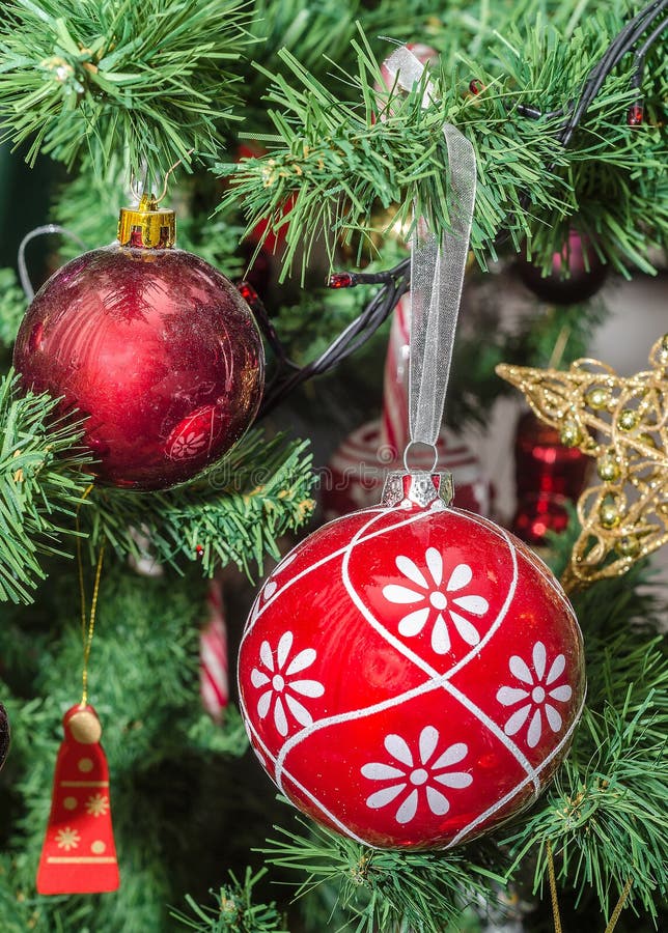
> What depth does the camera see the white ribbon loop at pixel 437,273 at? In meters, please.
Roughly 0.356 meters from the viewpoint.
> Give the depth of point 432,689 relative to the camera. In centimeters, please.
Its depth is about 33.1 centimeters.
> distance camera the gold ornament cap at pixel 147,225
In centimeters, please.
Close to 36.3 centimeters.
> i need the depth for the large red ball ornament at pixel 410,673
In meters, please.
Estimated at 0.331 meters.
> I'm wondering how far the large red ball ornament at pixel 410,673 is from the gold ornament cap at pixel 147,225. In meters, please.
Looks like 0.129 meters.
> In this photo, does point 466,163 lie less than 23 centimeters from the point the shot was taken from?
No
